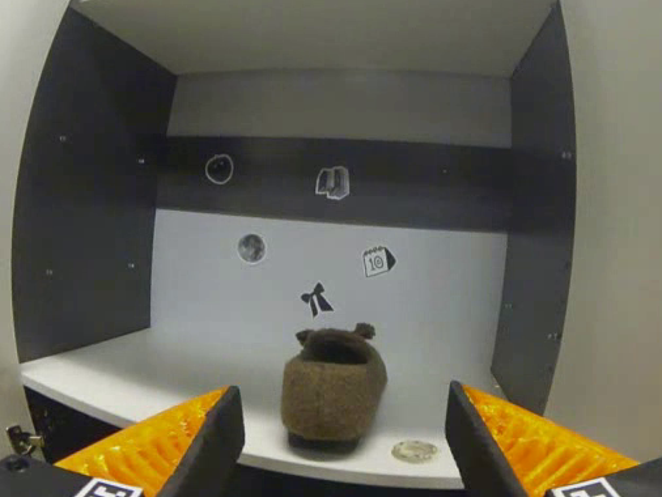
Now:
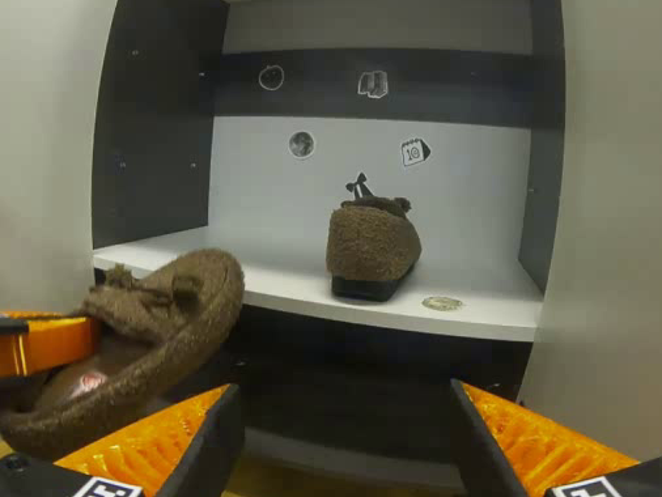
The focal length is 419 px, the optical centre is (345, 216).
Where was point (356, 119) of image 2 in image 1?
[313, 222]
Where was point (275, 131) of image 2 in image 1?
[223, 231]
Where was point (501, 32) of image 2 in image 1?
[479, 121]
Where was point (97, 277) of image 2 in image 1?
[28, 396]
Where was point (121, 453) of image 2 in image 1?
on the gripper
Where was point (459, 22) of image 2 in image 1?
[433, 109]
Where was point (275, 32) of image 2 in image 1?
[226, 113]
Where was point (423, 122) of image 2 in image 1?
[387, 227]
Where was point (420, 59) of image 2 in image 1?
[388, 152]
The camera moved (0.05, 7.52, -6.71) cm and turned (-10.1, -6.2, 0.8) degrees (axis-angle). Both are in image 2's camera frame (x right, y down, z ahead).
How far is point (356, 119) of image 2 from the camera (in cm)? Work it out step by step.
In image 1: (313, 222)
Lens distortion: too large to triangulate
Estimated depth: about 62.3 cm
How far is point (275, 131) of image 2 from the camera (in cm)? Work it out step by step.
In image 1: (223, 231)
Lens distortion: too large to triangulate
Estimated depth: about 65.4 cm
